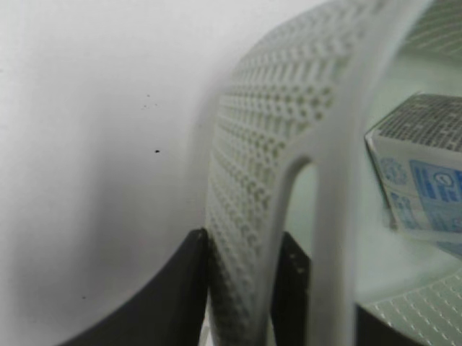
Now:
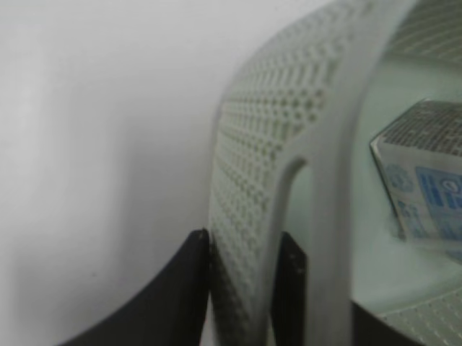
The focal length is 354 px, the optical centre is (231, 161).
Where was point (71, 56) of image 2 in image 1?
out of view
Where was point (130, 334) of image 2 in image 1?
on the gripper
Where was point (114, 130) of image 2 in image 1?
out of view
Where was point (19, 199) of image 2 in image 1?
out of view
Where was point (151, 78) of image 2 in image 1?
out of view
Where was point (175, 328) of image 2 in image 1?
on the gripper
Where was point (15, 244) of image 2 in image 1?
out of view
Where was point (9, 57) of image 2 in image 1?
out of view
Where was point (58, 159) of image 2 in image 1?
out of view
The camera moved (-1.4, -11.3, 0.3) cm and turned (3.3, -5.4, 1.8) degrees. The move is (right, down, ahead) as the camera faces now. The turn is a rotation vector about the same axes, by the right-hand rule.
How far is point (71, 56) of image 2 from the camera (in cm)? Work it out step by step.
Match in image 1: out of view, so can't triangulate
Estimated depth ≈ 14.6 cm
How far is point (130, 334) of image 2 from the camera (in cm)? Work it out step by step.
Match in image 1: it moves with the camera, so can't triangulate
Estimated depth ≈ 6.4 cm
